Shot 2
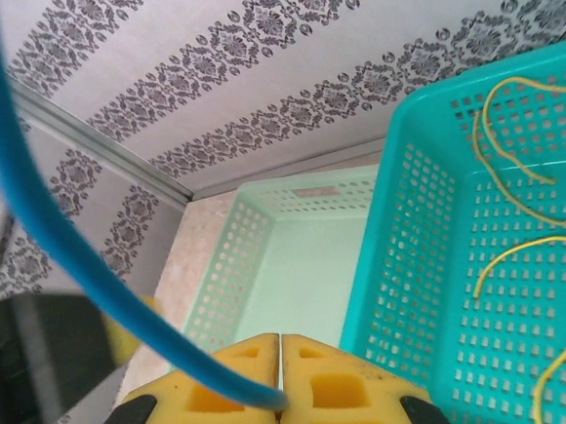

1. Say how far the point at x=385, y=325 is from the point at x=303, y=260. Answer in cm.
My estimate is 20.7 cm.
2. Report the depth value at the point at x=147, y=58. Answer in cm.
It's about 51.1 cm away.
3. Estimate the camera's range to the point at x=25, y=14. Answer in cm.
That's 48.6 cm.
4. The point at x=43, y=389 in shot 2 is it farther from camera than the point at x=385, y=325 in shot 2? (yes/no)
No.
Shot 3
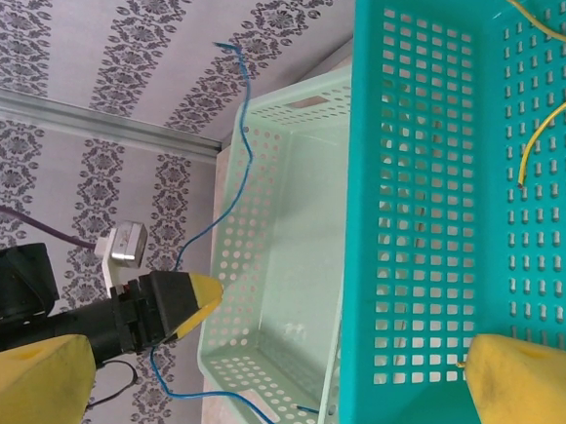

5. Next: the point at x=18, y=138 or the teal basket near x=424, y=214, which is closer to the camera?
The teal basket near x=424, y=214 is closest.
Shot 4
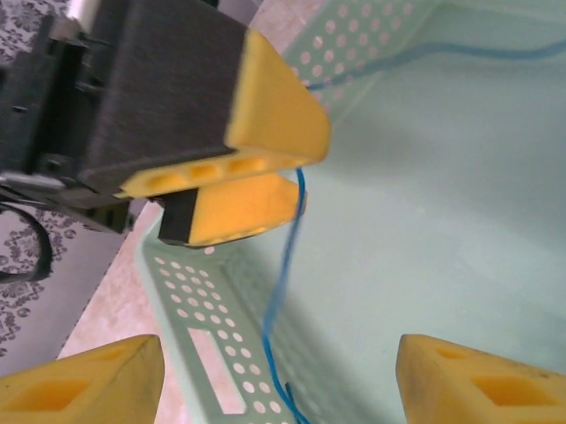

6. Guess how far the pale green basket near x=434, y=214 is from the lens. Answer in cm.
Depth: 25.1 cm.
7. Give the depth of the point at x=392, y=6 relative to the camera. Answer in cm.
Roughly 30.4 cm from the viewpoint.
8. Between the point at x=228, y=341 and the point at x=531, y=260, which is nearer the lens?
It looks like the point at x=531, y=260 is nearer.
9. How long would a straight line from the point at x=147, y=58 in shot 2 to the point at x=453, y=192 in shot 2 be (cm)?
41.9 cm or so.
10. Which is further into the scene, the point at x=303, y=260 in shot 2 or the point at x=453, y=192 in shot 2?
the point at x=303, y=260 in shot 2
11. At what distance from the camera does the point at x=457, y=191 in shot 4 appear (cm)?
Roughly 24.8 cm from the viewpoint.
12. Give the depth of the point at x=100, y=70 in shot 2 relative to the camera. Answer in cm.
Its depth is about 55.3 cm.
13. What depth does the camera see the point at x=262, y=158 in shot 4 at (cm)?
About 10.6 cm from the camera.
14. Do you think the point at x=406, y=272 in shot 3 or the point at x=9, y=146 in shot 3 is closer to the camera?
It's the point at x=406, y=272 in shot 3.
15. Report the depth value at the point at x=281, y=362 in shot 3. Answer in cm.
It's about 47.3 cm away.
